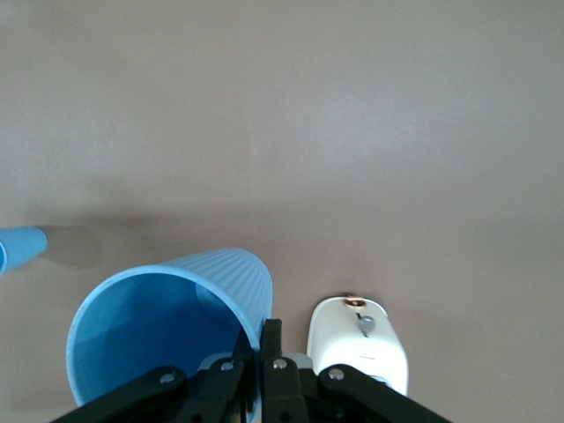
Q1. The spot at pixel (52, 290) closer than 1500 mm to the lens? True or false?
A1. True

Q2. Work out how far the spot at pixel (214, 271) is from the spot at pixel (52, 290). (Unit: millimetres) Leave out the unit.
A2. 676

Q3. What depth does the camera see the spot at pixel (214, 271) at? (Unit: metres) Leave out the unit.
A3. 0.153

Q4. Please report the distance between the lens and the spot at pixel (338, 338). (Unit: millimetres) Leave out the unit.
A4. 495

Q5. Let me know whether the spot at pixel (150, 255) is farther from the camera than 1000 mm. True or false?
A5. False

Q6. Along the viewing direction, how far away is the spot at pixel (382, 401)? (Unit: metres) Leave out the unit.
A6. 0.096

